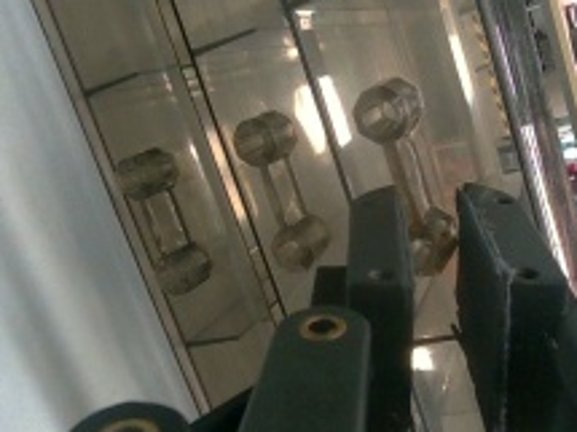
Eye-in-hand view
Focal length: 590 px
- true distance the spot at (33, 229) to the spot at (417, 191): 9.0 cm
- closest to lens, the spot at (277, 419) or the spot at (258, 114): the spot at (277, 419)
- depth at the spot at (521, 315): 7.3 cm
